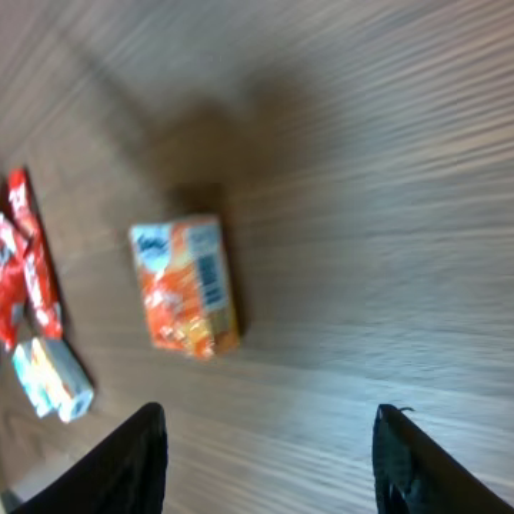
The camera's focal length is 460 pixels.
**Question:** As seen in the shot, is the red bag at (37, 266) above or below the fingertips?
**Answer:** Above.

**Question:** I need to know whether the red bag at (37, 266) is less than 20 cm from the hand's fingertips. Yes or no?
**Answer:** No.

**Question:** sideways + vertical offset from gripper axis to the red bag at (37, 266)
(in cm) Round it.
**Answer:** Left 21 cm, down 11 cm.

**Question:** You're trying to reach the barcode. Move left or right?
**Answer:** Left.

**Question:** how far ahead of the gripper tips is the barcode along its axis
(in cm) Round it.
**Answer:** 14 cm.

